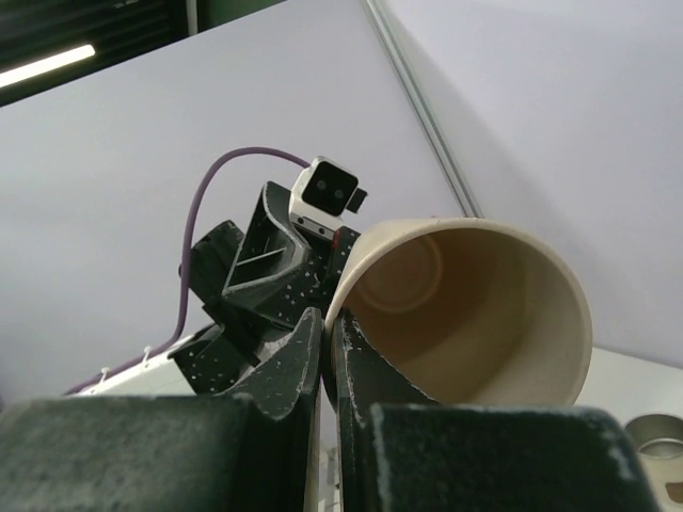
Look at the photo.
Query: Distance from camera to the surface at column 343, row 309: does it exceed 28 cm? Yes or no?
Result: no
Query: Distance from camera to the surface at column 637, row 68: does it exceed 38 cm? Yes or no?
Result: yes
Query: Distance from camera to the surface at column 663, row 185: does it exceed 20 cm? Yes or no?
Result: yes
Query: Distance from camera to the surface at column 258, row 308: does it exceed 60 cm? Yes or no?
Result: no
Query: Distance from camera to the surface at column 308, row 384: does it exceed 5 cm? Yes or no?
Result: yes
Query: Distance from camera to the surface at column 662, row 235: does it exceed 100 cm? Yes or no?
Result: no
